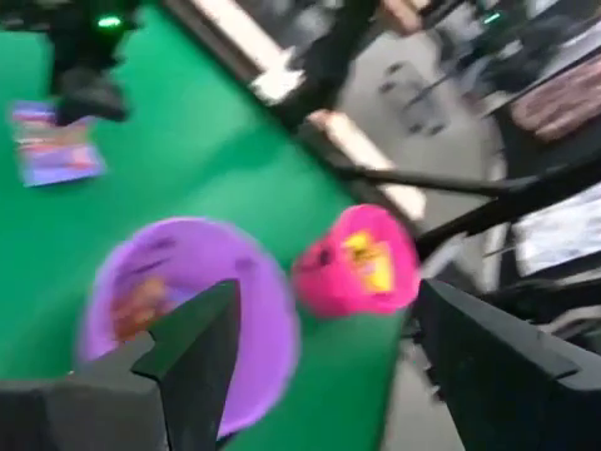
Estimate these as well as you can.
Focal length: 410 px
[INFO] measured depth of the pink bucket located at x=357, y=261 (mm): 531
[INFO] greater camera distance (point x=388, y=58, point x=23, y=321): point x=388, y=58
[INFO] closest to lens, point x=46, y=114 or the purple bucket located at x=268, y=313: purple bucket located at x=268, y=313
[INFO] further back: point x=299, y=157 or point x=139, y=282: point x=299, y=157
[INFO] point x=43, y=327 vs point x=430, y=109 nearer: point x=43, y=327
